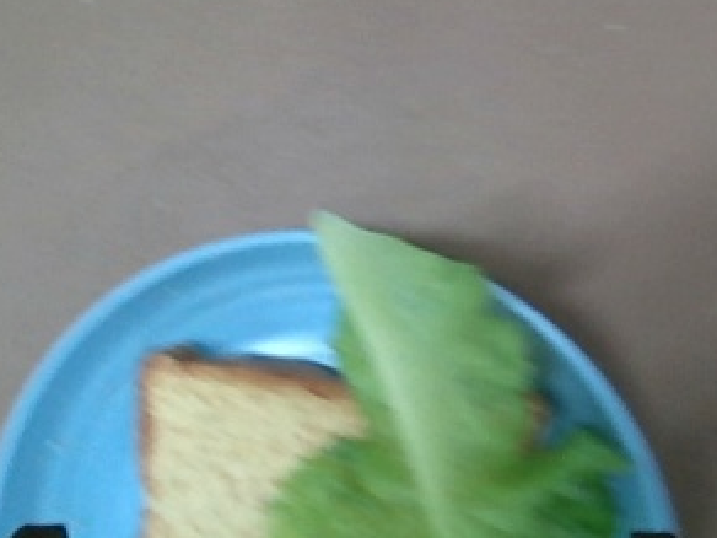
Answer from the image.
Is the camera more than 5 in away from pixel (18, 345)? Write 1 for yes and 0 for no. 1
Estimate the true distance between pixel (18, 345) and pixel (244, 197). About 9.0 cm apart.
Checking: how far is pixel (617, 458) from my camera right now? Pixel (617, 458) sits about 25.1 cm away.
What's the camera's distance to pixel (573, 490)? I'd estimate 24.4 cm.
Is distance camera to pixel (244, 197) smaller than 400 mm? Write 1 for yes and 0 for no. 1
